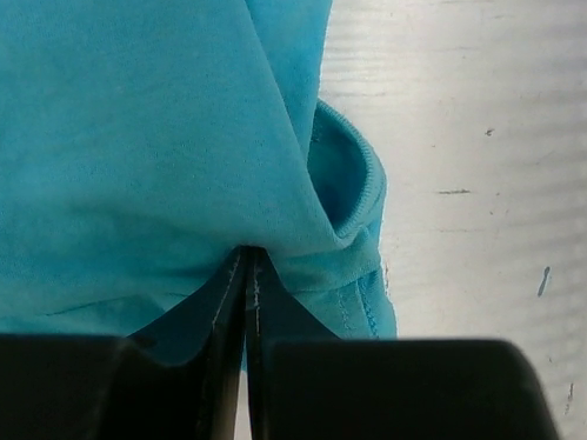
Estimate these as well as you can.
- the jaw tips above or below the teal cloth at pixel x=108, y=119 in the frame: Below.
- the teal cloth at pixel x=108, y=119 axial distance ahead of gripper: 0.6 inches.
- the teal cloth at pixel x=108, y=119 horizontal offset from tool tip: Left 1.4 inches.
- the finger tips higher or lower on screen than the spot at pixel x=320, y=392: Higher.
